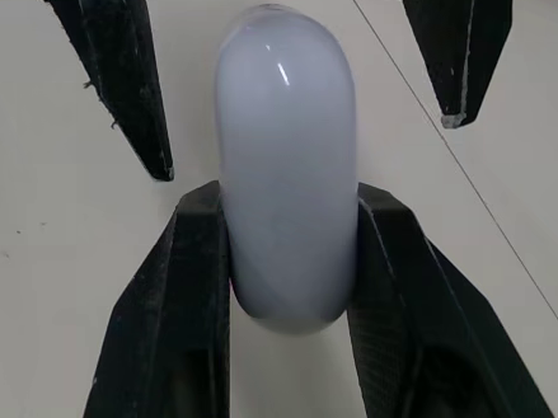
Q1. What would you say the width of the earbud case is?
A1. 2.1 cm

Q2. Depth estimate for the earbud case, please.
(A) 7.1 cm
(B) 13.2 cm
A2. A

Q3. How long is the earbud case, measured along its longest visible side?
(A) 31.4 cm
(B) 4.9 cm
(C) 17.0 cm
(D) 9.2 cm
A3. B

